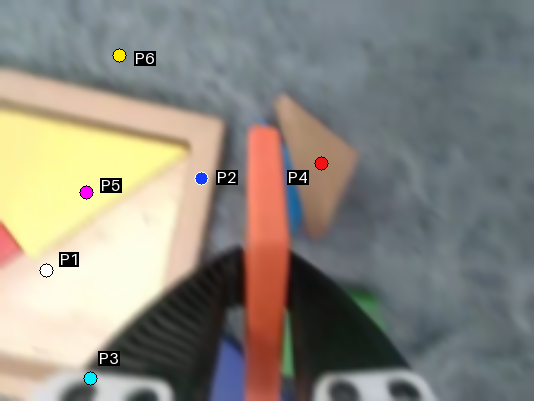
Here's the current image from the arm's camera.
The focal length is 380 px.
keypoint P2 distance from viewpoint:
13.3cm
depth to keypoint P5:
13.3cm
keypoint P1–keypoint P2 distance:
7.3cm
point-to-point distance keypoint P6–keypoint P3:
10.8cm
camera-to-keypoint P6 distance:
13.7cm
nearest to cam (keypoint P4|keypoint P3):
Keypoint P3
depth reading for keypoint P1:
14.8cm
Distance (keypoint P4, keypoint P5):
8.3cm
